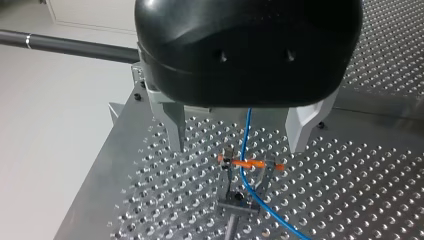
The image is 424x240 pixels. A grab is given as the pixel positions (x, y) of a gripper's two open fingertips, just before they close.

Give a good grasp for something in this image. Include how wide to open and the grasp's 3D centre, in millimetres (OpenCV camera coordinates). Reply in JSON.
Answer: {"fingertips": [[202, 173], [291, 196]], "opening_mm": 60, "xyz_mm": [20, 36, 199]}

